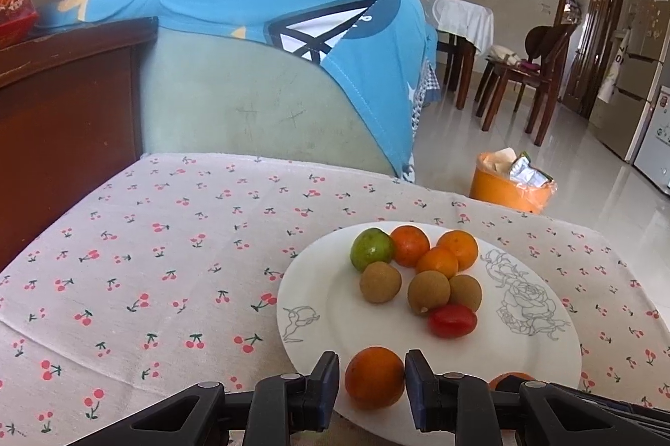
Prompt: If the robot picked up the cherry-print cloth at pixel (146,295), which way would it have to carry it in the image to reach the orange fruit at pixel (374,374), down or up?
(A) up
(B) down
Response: B

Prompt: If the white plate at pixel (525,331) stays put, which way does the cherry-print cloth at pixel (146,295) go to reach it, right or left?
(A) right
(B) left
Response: A

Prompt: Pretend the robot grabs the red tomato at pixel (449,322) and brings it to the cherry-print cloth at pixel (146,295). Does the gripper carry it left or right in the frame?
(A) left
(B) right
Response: A

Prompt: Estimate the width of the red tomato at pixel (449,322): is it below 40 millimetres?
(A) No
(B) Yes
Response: B

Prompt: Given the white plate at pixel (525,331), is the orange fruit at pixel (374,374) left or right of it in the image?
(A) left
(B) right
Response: A

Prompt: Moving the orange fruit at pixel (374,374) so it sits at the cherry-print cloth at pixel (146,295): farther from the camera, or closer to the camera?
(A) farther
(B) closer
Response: A

